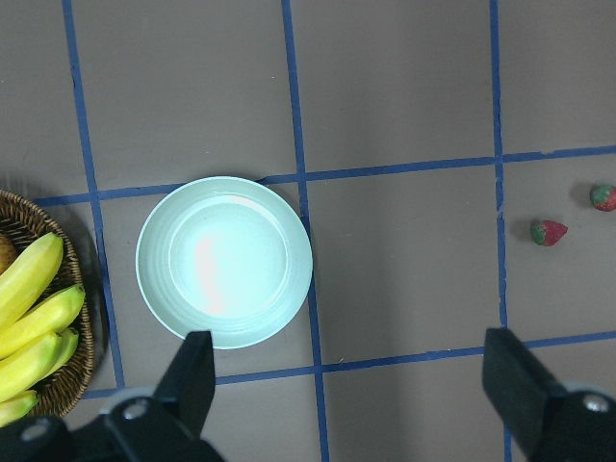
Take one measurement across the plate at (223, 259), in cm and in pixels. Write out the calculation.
Physical span: about 19.5 cm
Opposite edges: (140, 236), (308, 286)
Span in pixels = sqrt((308 - 140)^2 + (286 - 236)^2) = 175 px
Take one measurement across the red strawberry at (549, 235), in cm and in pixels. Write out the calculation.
Physical span: about 3.0 cm
Opposite edges: (549, 220), (549, 245)
Span in pixels = 245 - 220 = 25 px
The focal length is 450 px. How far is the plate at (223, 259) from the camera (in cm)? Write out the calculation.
Distance = focal length * physical span / span in pixels = 450 * 19.5 / 175 = 50.1 cm
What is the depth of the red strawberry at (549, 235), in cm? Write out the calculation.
Distance = focal length * physical span / span in pixels = 450 * 3.0 / 25 = 54.0 cm
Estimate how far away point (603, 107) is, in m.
0.540
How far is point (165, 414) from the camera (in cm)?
9.9
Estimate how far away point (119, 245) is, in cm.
51.7
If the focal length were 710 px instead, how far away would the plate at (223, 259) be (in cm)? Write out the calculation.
Distance = focal length * physical span / span in pixels = 710 * 19.5 / 175 = 79.1 cm
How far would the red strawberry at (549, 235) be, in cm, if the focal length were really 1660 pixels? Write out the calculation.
Distance = focal length * physical span / span in pixels = 1660 * 3.0 / 25 = 199.2 cm
